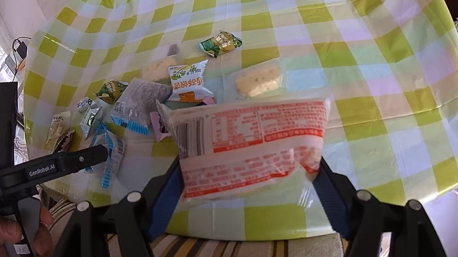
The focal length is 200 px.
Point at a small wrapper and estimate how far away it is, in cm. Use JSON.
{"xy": [222, 43], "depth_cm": 28.2}
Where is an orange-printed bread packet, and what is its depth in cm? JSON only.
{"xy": [187, 79], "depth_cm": 23.7}
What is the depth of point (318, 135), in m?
0.100
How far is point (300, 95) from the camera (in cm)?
23.4
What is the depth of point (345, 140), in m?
0.191
